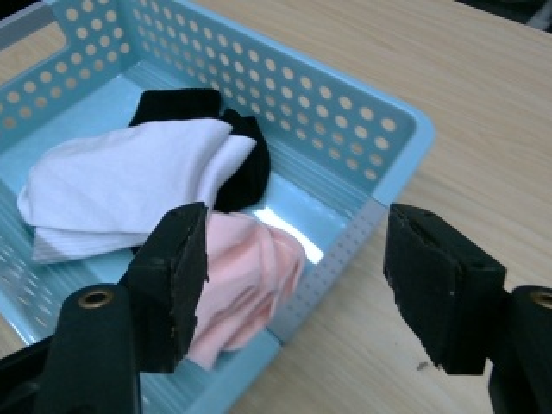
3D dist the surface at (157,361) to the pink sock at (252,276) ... 15.1 cm.
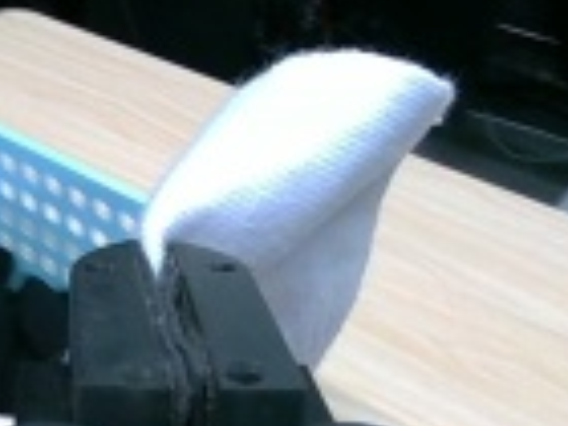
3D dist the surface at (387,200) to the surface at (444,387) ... 16.0 cm.
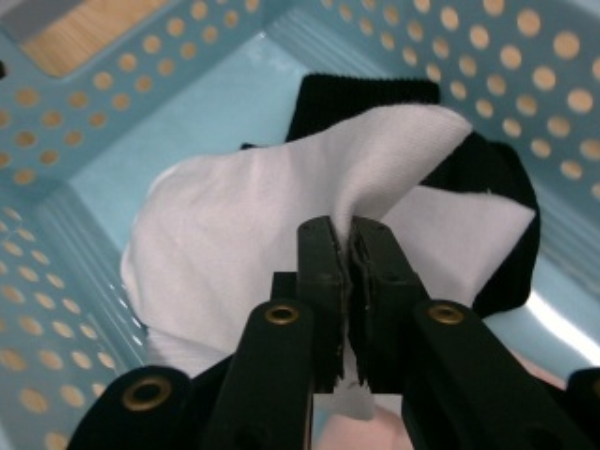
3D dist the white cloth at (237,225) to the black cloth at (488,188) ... 10.2 cm.
